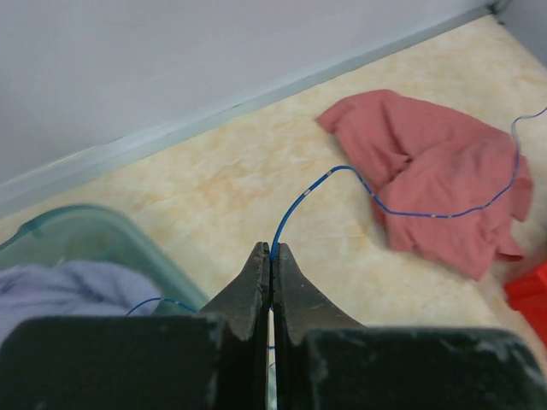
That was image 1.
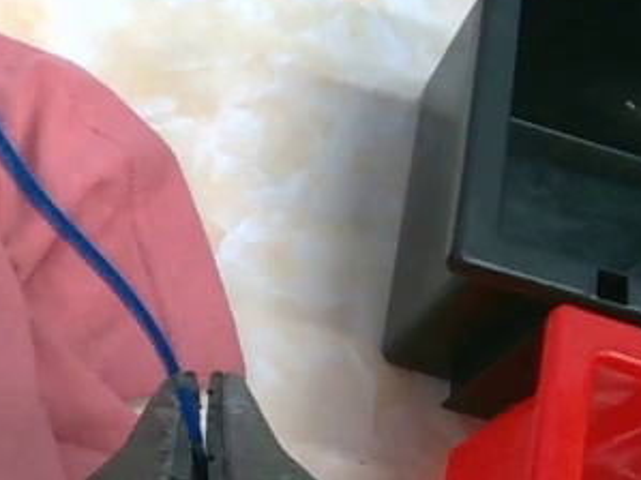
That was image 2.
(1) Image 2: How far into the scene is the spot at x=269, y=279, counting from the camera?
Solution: Roughly 27.3 cm
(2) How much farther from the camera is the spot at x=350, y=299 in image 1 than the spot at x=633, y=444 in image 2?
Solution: 24.8 cm
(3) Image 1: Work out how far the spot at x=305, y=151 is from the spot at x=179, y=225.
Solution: Roughly 21.7 cm
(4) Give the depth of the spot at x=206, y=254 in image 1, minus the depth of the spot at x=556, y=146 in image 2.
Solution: 15.8 cm
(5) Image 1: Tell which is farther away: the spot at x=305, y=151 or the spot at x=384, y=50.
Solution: The spot at x=384, y=50
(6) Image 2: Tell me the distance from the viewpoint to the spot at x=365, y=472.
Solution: Roughly 25.4 cm
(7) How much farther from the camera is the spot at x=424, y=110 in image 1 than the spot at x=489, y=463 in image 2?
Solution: 39.0 cm
